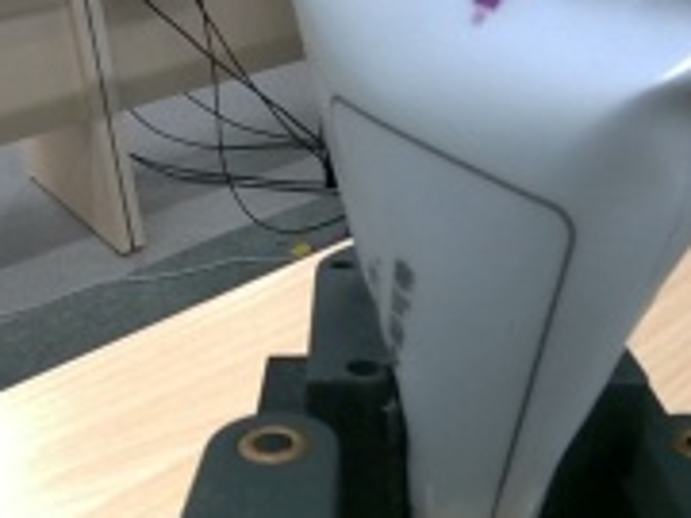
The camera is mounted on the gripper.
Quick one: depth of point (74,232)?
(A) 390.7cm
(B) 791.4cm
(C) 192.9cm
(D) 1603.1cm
(C)
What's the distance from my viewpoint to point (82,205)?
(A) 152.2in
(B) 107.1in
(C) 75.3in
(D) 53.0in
(C)
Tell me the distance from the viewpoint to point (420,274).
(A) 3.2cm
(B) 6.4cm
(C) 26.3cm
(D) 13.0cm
(B)
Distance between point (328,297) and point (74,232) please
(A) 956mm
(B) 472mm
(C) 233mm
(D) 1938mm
(D)
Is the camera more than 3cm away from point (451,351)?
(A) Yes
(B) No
(A)
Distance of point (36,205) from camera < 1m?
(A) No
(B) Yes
(A)
